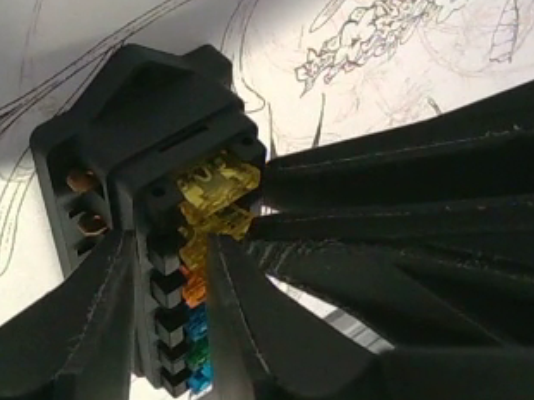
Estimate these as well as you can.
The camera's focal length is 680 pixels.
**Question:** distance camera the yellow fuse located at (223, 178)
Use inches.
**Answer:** 6 in, roughly.

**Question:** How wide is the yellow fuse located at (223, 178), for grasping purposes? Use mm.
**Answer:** Approximately 10 mm.

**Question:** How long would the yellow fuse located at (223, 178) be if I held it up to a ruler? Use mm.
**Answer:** Looks like 17 mm.

